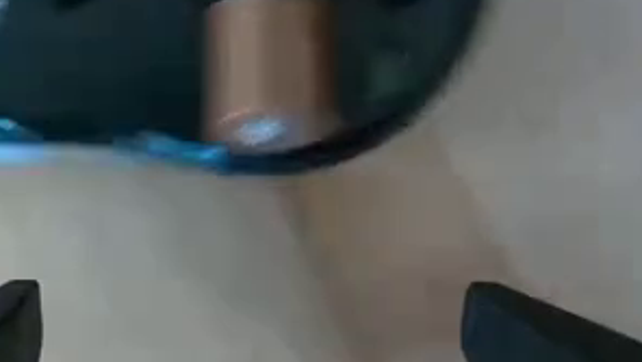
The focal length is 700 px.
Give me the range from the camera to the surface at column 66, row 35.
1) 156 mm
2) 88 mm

2

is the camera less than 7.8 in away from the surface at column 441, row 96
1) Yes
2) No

1

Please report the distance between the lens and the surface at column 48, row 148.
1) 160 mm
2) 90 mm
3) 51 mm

2

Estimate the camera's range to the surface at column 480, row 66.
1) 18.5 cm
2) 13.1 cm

2

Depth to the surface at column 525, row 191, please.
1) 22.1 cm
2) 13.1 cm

2

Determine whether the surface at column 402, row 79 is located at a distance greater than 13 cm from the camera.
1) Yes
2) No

2

